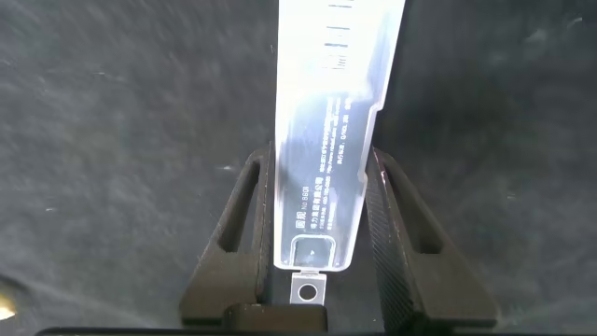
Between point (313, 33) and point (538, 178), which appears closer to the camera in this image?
point (313, 33)

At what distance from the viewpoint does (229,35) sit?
103 millimetres

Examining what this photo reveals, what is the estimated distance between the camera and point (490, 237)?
5.57 inches

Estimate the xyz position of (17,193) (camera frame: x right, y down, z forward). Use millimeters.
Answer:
(-127, 10, 136)

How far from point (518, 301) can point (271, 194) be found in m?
0.154

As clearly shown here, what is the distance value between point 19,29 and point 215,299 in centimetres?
11.5

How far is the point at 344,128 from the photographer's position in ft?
0.361

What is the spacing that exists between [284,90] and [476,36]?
0.067m

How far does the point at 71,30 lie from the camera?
0.103m

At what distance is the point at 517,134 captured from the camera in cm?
11.7

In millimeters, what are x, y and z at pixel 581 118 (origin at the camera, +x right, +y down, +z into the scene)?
(107, -20, 113)

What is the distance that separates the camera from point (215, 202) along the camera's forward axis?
0.136 m

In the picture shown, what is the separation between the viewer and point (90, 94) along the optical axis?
0.372 ft

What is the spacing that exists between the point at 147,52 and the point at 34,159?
7.3 centimetres

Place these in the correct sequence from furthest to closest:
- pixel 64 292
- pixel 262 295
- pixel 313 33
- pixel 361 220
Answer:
1. pixel 64 292
2. pixel 361 220
3. pixel 313 33
4. pixel 262 295

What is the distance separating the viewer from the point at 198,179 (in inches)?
5.15

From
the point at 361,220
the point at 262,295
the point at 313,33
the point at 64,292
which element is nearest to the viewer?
the point at 262,295

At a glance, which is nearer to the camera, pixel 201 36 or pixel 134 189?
pixel 201 36

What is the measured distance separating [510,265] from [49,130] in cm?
21.8

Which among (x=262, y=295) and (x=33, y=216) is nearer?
(x=262, y=295)

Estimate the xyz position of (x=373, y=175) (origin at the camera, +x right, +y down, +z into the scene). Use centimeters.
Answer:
(2.8, 0.1, 11.2)

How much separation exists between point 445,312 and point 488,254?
10.3 centimetres

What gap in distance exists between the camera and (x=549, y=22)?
0.321 ft
